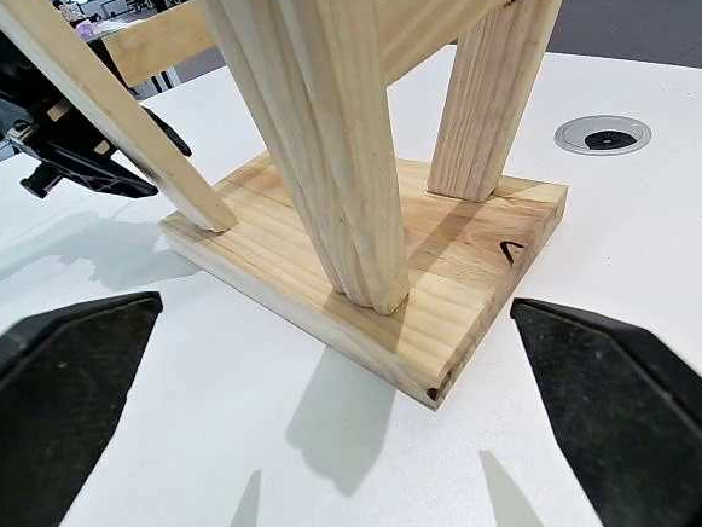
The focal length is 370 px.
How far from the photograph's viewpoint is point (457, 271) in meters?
0.180

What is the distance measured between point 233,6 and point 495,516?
17.0cm

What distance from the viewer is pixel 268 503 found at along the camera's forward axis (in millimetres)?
144

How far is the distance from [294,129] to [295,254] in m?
0.111

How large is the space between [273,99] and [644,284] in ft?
0.619

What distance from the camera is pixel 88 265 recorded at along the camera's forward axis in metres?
0.296

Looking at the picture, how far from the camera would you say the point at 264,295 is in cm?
20.9

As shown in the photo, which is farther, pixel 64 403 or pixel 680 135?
pixel 680 135

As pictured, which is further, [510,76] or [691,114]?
[691,114]

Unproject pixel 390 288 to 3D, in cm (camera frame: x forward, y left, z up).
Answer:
(15.6, -1.7, -1.1)

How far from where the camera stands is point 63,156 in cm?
22.6

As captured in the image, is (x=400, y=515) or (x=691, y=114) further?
(x=691, y=114)

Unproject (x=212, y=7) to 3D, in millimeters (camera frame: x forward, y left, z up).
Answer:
(89, 33, 61)

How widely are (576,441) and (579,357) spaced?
1.7 centimetres

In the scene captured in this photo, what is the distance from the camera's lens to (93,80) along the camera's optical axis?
0.169 meters

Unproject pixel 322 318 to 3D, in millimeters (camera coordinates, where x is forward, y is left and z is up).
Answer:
(177, 14, -27)

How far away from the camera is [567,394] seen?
0.077 m

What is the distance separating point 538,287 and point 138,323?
0.599 feet

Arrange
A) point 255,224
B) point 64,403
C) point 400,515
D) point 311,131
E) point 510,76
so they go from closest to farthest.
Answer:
point 64,403, point 311,131, point 400,515, point 510,76, point 255,224

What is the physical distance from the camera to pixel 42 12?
5.96 inches

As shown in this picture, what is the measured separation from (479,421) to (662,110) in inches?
11.31

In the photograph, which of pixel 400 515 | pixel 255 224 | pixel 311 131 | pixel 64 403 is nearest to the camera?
pixel 64 403

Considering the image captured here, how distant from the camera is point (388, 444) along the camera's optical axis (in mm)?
152
